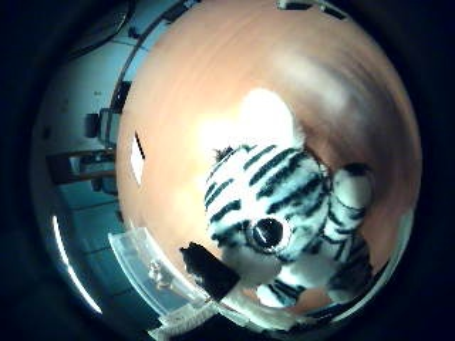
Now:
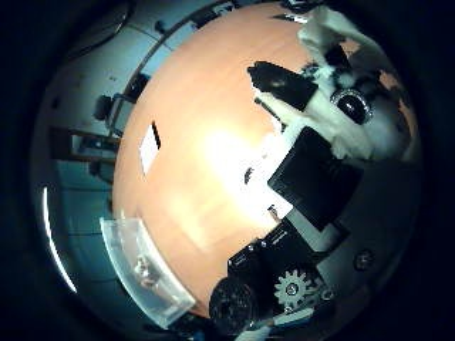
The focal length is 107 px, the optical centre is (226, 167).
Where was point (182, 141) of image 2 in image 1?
[161, 150]
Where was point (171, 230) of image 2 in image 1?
[170, 236]
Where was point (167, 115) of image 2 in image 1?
[145, 124]
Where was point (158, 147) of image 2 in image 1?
[143, 158]
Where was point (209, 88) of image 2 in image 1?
[176, 89]
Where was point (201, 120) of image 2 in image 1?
[172, 125]
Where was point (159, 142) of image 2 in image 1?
[143, 154]
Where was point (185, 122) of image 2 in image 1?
[160, 130]
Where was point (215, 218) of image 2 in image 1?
[201, 225]
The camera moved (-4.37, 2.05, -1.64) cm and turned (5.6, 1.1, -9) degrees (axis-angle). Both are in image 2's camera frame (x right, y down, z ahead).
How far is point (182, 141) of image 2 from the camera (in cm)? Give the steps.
In image 1: (161, 150)
Lens distortion: too large to triangulate
Depth: about 23.7 cm
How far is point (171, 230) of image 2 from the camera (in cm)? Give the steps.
In image 1: (170, 236)
Lens distortion: too large to triangulate
Depth: about 23.9 cm
